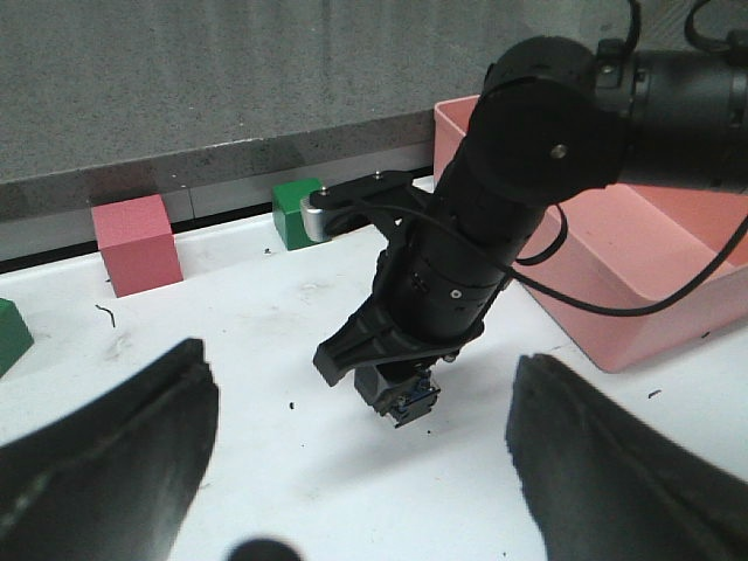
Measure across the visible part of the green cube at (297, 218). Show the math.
Actual size ≈ 6.7 cm
Edge pixels: (297, 181), (297, 248)
Size in pixels = 248 - 181 = 67 px
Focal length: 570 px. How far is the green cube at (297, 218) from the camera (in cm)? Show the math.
Depth = focal length * actual size / size in pixels = 570 * 6.7 / 67 = 57.0 cm
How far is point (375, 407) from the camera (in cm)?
39.6
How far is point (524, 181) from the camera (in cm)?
24.4
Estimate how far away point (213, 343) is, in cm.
47.9
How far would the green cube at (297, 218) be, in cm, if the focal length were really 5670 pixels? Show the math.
Depth = focal length * actual size / size in pixels = 5670 * 6.7 / 67 = 567.0 cm
